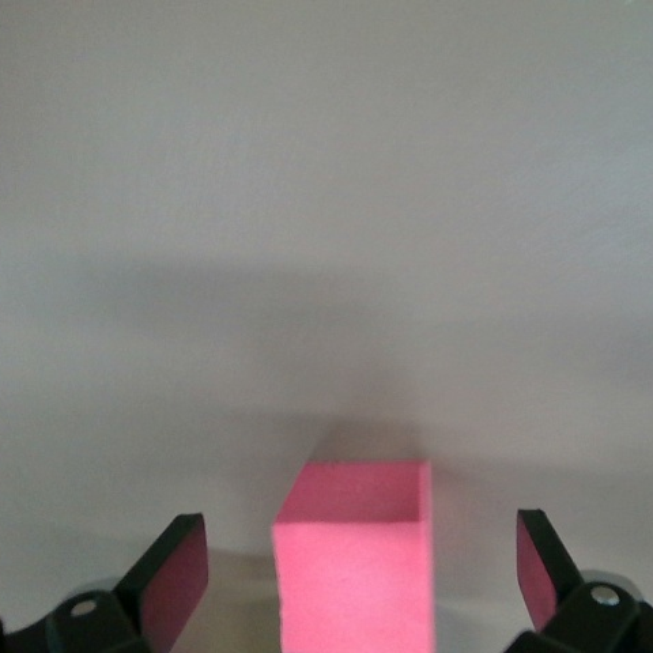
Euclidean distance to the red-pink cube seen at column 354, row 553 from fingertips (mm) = 52
